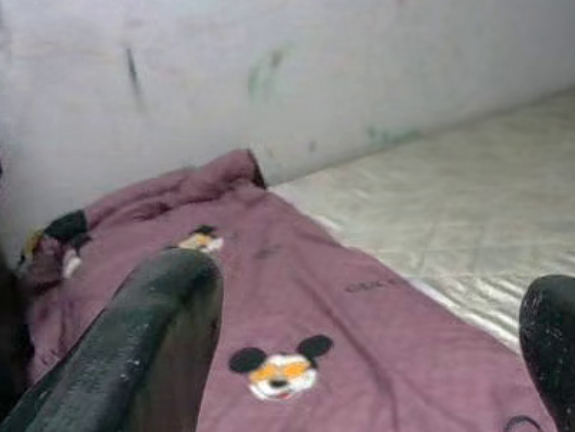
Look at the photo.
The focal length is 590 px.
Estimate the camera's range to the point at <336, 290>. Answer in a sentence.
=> From the lens, the point at <336, 290> is about 88.5 centimetres away.
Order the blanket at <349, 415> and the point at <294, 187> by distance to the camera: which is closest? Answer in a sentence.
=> Of the point at <294, 187> and the blanket at <349, 415>, the one nearer the lens is the blanket at <349, 415>.
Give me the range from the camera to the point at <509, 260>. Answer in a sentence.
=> Looking through the camera, the point at <509, 260> is about 91.5 centimetres away.
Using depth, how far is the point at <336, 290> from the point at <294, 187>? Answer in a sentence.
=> Between the point at <336, 290> and the point at <294, 187>, the distance is 61.2 centimetres.
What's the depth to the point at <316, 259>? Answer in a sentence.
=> The photo places the point at <316, 259> at a depth of 100.0 centimetres.
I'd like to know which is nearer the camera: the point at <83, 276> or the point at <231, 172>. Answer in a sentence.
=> Checking the point at <83, 276> against the point at <231, 172>, the one with less depth is the point at <83, 276>.
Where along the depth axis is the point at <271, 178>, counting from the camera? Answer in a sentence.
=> The range from the camera to the point at <271, 178> is 152.9 centimetres.
